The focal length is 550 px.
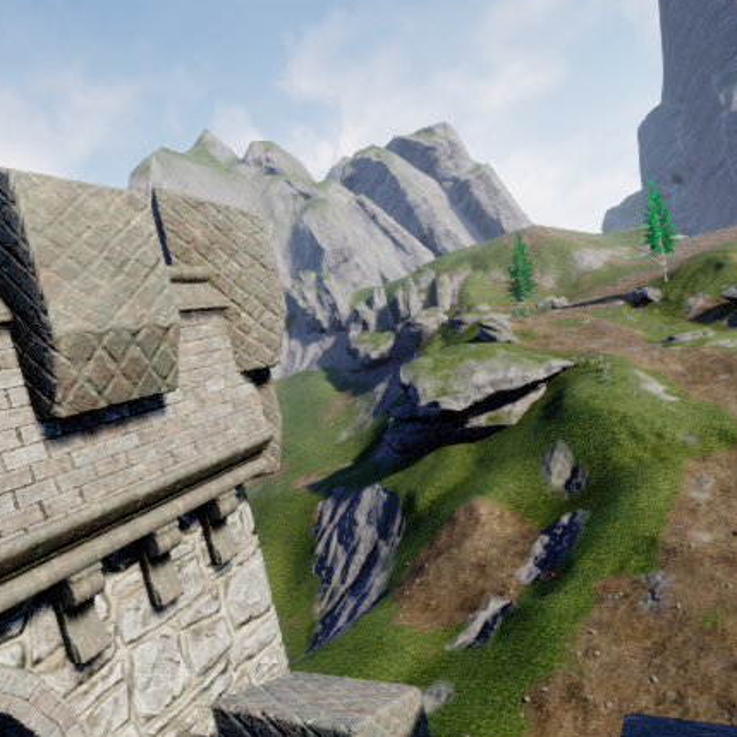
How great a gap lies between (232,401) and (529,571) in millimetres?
27475

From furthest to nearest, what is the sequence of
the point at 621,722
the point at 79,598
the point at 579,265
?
the point at 579,265 → the point at 621,722 → the point at 79,598

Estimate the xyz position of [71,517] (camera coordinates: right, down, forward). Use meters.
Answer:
(-2.42, 1.22, 4.16)

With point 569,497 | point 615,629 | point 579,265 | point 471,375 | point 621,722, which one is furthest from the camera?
point 579,265

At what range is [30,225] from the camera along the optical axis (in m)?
3.88

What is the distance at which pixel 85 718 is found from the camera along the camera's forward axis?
4.42 metres

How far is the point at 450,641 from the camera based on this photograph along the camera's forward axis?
87.8ft

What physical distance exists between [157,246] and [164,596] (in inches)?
136

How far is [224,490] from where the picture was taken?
6.08m

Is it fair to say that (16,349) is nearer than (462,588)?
Yes

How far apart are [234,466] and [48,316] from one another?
119 inches

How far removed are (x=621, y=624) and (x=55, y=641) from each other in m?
24.0

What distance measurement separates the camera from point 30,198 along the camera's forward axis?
12.9ft

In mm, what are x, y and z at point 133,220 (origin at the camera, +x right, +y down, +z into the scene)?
(-2074, -1273, 4816)

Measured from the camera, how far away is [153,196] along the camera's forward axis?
6.36m

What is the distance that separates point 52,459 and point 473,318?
62369mm

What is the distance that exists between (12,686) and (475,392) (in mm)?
42536

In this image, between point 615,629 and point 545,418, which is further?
point 545,418

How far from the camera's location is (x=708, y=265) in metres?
61.3

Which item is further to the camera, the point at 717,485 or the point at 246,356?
the point at 717,485

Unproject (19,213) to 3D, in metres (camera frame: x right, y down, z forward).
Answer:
(-2.50, -1.09, 3.86)

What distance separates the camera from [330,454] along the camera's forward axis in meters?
65.4

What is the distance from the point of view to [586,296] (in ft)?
236
